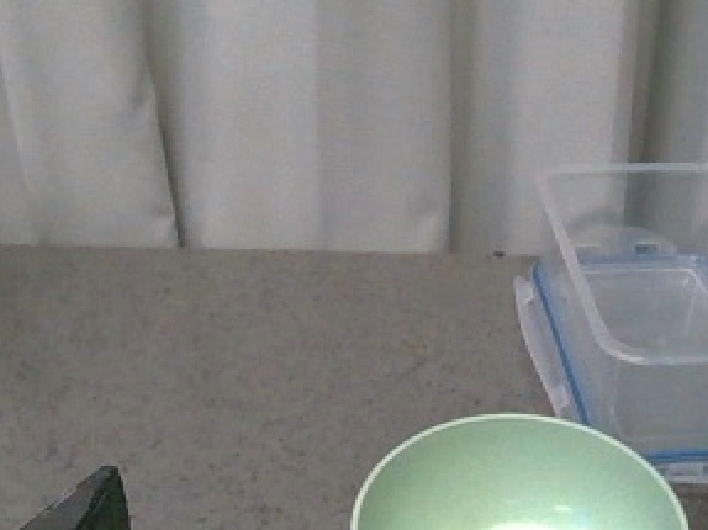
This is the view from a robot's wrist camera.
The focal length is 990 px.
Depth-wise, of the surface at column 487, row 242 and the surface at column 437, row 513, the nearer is the surface at column 437, row 513.
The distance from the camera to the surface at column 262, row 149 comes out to 661 millimetres.
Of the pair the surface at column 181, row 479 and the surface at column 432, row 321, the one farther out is the surface at column 432, row 321.
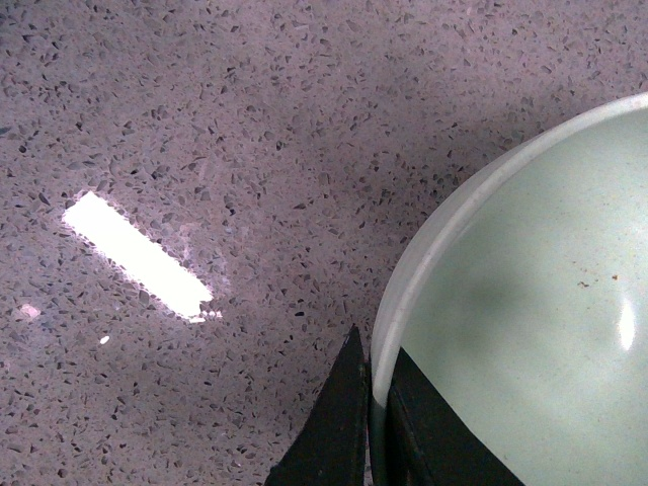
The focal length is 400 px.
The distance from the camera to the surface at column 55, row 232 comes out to 118 millimetres.
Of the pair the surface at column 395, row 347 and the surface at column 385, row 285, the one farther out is the surface at column 385, row 285.
